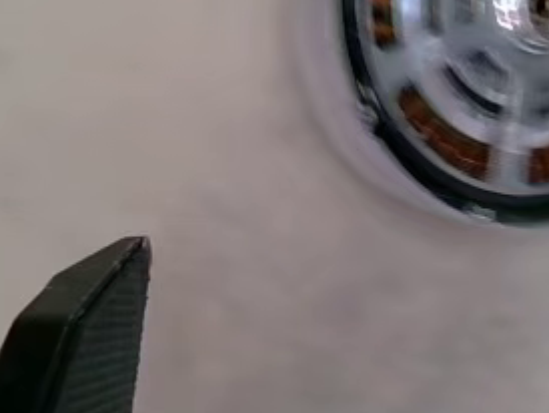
How much farther into the scene does point 331,157 lie than point 95,299? Measure in centimetres. Round it. Point 331,157 is 9 centimeters farther back.
How much farther into the scene does point 233,161 lie than point 67,301? Measure in centimetres. Round it. Point 233,161 is 8 centimeters farther back.
Depth estimate for point 411,183, please. Measure in centimetres. Round it. The depth is 18 centimeters.
does point 411,143 exceed 30 centimeters in distance from the camera
Yes or no? no
Tell me how far into the scene point 287,277 sits, measured from the camera. Measure in centimetres. Round it. I'd estimate 17 centimeters.
How distant is point 95,299 from point 287,277? Measure in centimetres. Round it. Looks like 9 centimeters.
